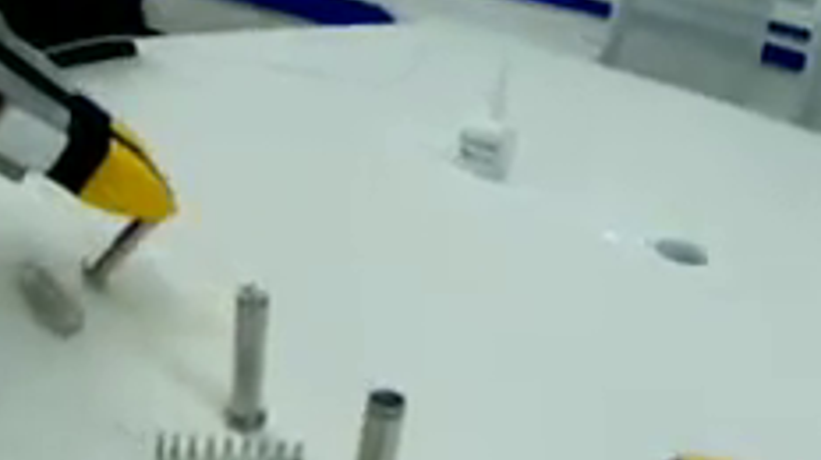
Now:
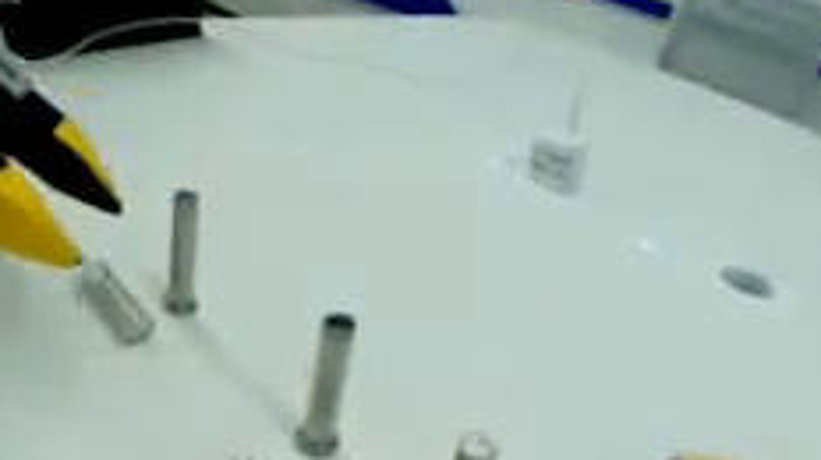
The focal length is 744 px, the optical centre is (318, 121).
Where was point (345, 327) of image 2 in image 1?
[260, 305]
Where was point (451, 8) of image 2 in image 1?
[389, 18]
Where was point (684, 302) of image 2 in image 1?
[620, 278]
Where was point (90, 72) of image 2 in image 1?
hidden
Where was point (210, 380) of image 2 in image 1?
[140, 366]
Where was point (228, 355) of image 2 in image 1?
[158, 343]
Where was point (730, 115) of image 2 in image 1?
[667, 100]
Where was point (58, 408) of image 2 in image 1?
out of view
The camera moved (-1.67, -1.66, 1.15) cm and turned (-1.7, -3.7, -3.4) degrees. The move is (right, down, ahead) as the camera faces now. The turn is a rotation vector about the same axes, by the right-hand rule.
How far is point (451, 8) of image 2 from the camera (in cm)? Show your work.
Same point in image 1: (389, 18)
Lens distortion: small
With the camera's turn undone = (389, 18) rotated by (1.7, 3.7, 3.4) degrees = (445, 0)
Parallax in y = 0 − 8 = -8 px, too small to triangulate
Depth by eye ≈ 295.1 cm
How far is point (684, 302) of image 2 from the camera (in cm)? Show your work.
Same point in image 1: (620, 278)
Lens distortion: too large to triangulate
Depth by eye ≈ 39.3 cm
